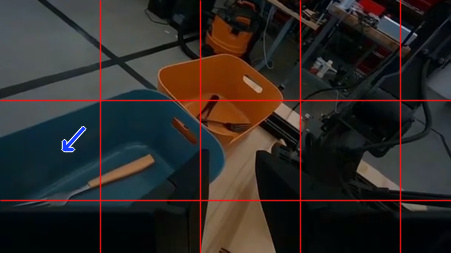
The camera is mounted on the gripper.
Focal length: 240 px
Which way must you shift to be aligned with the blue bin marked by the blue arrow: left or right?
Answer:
left
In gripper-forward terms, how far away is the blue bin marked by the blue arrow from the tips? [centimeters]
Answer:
19.3
